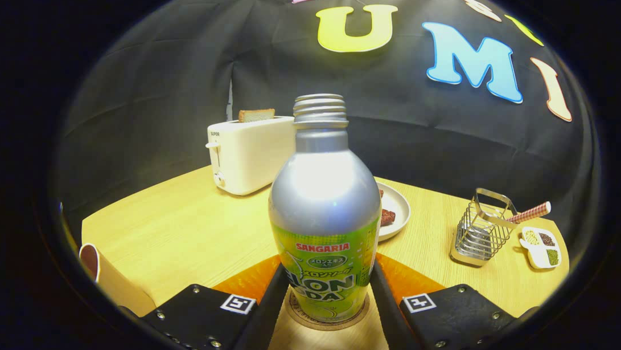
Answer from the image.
Input: Quick one: depth of the orange mat near (247, 281) (m)? Just the number.
Output: 0.092
Input: how far away is the wooden table near (188, 231) from the camera in this shot
Report lengths in m. Just the number.
Output: 0.287
Input: The white plate near (395, 206) is how far from the camera (m)? Just the number.
Output: 0.296
Input: From the camera's point of view, is the silver bottle near (324, 209) more than 0.054 m away? Reply YES or NO.
Output: YES
Input: Determine the distance from the white toaster near (247, 155) to the white plate near (395, 206). Report lengths in m. Just the number.
Output: 0.321
Input: whats closer to the camera the surface at (208, 145) or the surface at (180, 165)
Output: surface at (208, 145)
Input: Does the surface at (307, 280) or the white toaster near (247, 155) sit farther from the camera?
Output: white toaster near (247, 155)
Input: Find the depth of the surface at (184, 109). Report lengths in m. Just the number.
Output: 0.670
